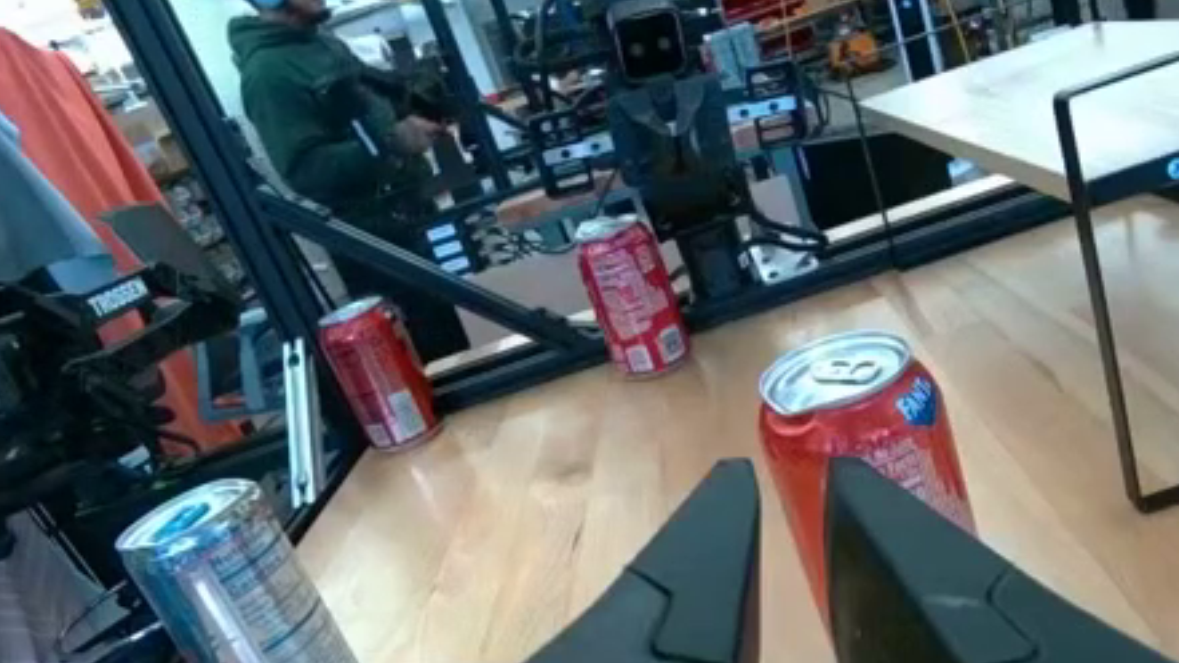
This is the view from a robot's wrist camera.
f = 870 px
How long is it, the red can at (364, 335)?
12.3 centimeters
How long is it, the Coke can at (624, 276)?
12.6 centimeters
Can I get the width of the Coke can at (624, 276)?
6.0 centimeters
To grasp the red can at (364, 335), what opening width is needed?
6.4 centimeters
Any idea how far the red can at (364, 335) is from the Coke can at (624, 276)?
22.4 centimeters
